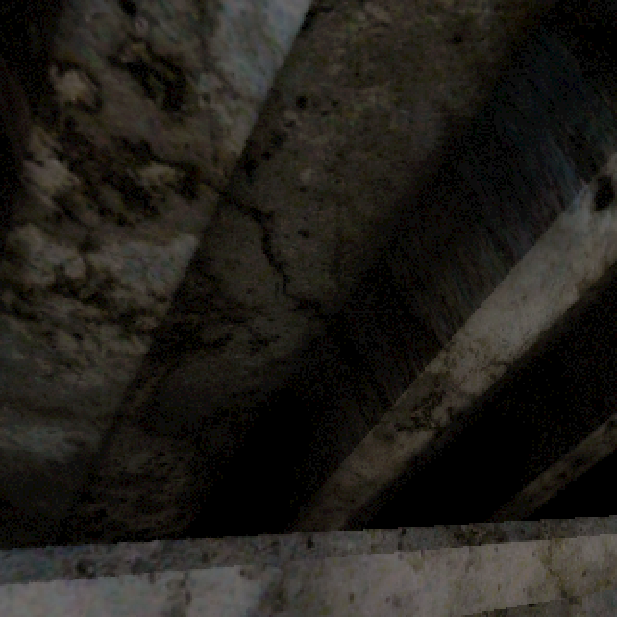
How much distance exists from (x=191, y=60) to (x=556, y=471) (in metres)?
1.15

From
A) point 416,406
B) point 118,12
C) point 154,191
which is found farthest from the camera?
point 416,406

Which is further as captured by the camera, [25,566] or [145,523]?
[145,523]

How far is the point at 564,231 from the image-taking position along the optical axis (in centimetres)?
71

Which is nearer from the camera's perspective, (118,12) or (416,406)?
(118,12)

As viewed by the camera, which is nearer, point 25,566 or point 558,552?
point 25,566

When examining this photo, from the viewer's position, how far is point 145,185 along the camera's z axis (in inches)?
21.9

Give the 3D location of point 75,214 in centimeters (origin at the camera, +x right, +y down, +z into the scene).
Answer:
(-19, -8, 57)

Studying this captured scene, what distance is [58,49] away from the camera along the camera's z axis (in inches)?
18.3

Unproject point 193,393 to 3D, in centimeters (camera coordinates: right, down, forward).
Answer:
(-18, 14, 106)

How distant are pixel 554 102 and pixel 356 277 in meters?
0.38

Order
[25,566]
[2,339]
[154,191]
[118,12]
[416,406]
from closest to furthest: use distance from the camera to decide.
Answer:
1. [118,12]
2. [154,191]
3. [25,566]
4. [2,339]
5. [416,406]

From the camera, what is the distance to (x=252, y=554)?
0.71 m

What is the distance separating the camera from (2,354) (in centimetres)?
67

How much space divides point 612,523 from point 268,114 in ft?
2.99

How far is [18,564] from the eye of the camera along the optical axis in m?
0.61

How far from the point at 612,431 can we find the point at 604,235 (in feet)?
2.07

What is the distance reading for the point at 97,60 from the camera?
18.7 inches

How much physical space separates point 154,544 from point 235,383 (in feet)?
1.34

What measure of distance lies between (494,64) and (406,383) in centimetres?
44

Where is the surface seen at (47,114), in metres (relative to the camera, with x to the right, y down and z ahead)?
(-0.19, -0.14, 0.50)

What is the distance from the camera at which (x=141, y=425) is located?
1.09 metres

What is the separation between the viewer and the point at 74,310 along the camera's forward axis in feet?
2.12
